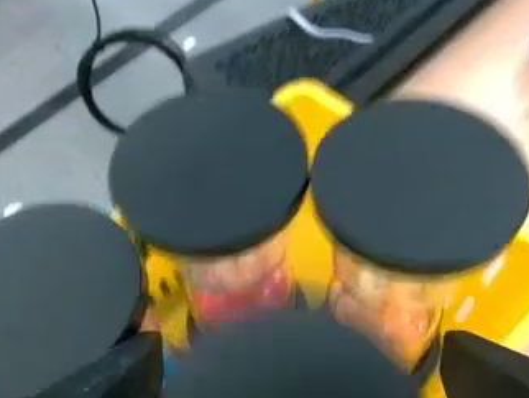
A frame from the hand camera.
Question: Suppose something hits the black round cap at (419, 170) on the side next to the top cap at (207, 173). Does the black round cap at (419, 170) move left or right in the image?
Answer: right

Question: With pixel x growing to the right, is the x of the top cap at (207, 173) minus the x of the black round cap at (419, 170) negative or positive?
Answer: negative

